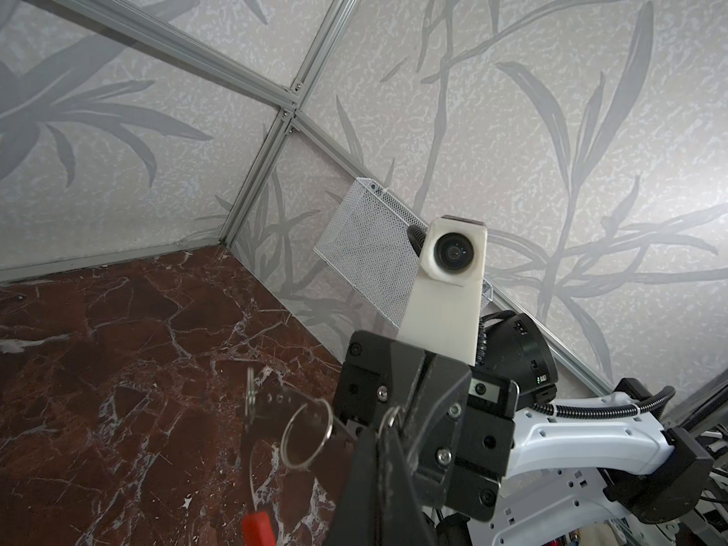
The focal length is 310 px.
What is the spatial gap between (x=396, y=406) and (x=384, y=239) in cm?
60.7

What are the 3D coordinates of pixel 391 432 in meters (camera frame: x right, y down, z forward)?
(0.008, 0.044, 0.089)

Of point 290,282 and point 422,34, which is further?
point 290,282

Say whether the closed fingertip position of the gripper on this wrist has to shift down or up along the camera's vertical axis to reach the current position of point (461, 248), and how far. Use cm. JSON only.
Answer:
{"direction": "up", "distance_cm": 6.4}

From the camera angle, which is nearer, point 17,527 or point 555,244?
point 17,527

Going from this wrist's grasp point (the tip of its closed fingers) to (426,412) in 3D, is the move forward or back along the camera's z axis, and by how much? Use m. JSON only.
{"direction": "forward", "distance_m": 0.028}

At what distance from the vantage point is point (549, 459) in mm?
276

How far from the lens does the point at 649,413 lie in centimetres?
31.3

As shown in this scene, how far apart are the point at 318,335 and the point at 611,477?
63.7 centimetres

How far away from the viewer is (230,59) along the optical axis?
54.6 centimetres

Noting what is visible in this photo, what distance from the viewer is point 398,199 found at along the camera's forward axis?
0.69 meters

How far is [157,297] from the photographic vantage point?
593mm

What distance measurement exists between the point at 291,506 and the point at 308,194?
1.967 feet

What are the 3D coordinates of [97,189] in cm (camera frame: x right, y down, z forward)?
(-44.1, -13.1, 53.0)

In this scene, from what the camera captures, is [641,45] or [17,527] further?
[641,45]

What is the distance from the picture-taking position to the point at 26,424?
372mm

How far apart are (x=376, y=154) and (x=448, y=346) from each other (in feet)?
1.97

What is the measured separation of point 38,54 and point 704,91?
0.95m

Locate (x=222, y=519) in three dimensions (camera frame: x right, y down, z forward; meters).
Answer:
(-0.185, 0.302, 0.412)

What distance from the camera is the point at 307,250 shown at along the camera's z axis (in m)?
0.81

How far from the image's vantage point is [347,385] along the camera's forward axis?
0.628 feet

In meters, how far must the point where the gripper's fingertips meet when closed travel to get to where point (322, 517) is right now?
0.50

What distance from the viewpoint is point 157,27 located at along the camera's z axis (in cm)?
41.9

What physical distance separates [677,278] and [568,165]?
11.00 inches

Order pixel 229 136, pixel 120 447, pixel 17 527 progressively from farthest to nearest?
pixel 229 136 → pixel 120 447 → pixel 17 527

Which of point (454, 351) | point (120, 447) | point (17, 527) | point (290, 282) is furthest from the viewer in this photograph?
point (290, 282)

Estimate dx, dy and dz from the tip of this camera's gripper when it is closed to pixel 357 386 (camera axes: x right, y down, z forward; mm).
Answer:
(-7, 16, 97)
